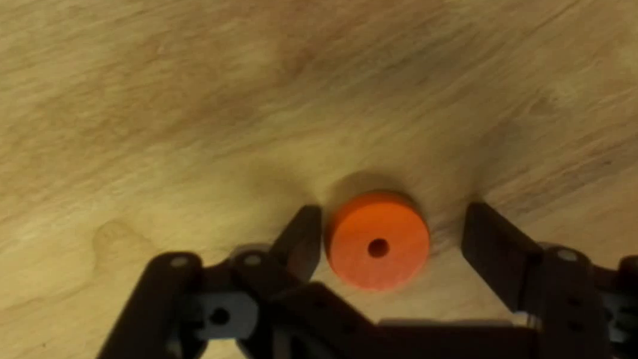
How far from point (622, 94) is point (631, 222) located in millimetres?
52

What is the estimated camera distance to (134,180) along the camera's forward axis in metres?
0.147

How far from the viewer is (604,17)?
14.5 cm

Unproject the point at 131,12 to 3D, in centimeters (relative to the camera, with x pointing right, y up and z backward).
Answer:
(-5.6, 5.0, -13.0)

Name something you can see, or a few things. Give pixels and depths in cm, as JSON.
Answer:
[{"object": "orange disk", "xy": [378, 248], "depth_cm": 15.8}]

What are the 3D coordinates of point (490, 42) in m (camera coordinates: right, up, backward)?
(0.056, 0.045, -0.144)

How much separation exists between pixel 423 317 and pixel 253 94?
4.35 inches

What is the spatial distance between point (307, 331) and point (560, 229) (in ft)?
0.406

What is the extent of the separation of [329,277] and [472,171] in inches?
3.21

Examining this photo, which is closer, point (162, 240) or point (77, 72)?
point (77, 72)

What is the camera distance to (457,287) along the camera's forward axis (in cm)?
17.5

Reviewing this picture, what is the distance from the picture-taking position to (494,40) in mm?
144

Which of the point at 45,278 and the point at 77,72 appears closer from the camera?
the point at 77,72

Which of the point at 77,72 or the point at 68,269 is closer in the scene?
the point at 77,72

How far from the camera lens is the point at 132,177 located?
5.77 inches

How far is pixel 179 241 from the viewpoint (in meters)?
0.156

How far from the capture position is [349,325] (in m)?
0.087

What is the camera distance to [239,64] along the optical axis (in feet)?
0.453
